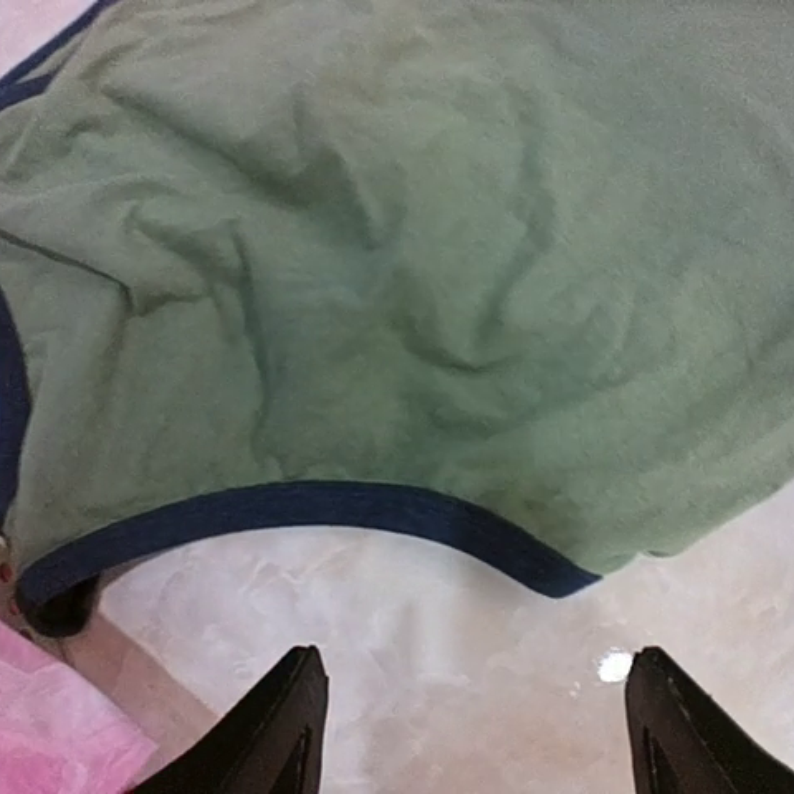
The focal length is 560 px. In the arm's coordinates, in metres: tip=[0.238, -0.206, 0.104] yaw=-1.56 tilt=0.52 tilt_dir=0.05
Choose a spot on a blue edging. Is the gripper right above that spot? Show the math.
Blue edging: pixel (424, 513)
Where the gripper would land: (481, 566)
Error right in the image ≈ -0.020 m
Error up in the image ≈ 0.018 m
Image right, in the arm's axes = (cos(yaw), sin(yaw)) = (cos(-1.56), sin(-1.56)) = (0.011, -1.000)
Image up, in the arm's axes = (-sin(yaw), cos(yaw)) = (1.000, 0.011)
Move = error right × image right + error up × image up = -0.020 × (0.011, -1.000) + 0.018 × (1.000, 0.011) = (0.018, 0.020) m
New position = tip + move = (0.238, -0.206) + (0.018, 0.020) = (0.256, -0.186) m
Distance to move = √(0.018² + 0.020²) = 0.027 m
Lined up (within 0.02 m)? 0.027 ≥ 0.02, so no
